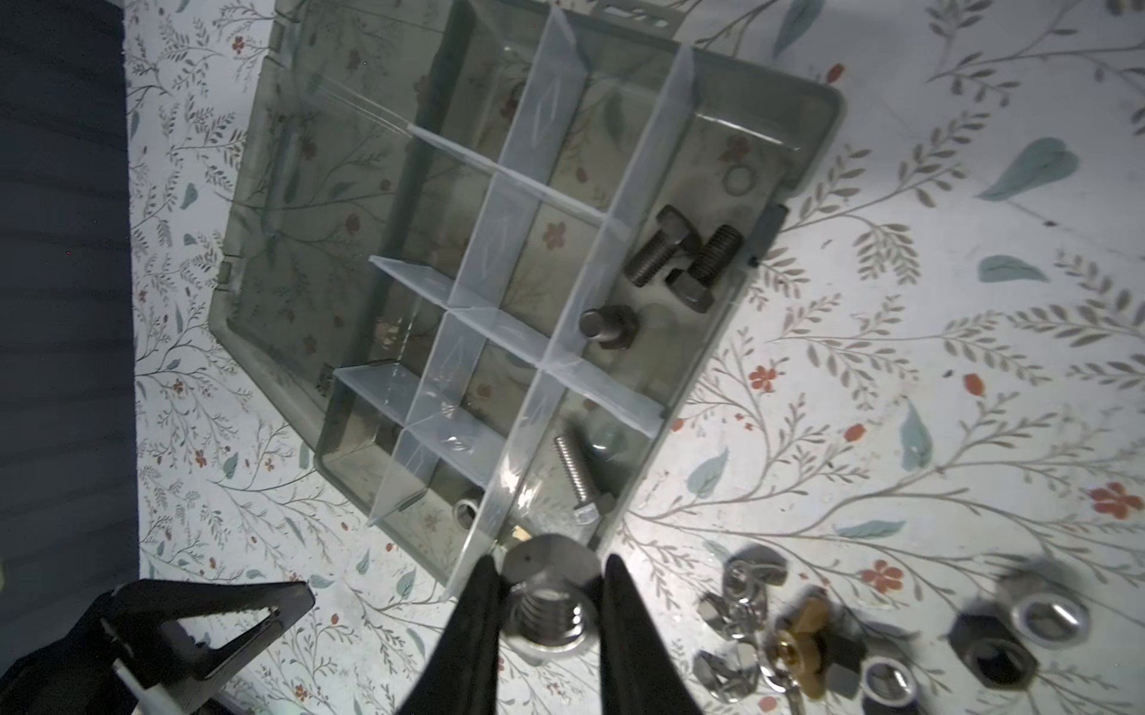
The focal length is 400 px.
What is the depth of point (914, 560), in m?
0.194
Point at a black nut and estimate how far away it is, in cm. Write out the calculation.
Location: (992, 653)
Endpoints: (971, 671), (1012, 633)
Apparent size = sqrt((1012 - 971)^2 + (671 - 633)^2) = 56 px
Physical size: about 2.4 cm
Distance from the camera = focal length * physical size / apparent size = 400 * 2.4 / 56 = 17.1 cm
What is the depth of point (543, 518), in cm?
26.9
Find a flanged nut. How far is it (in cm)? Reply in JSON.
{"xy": [550, 572], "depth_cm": 8.6}
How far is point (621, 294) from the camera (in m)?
0.237
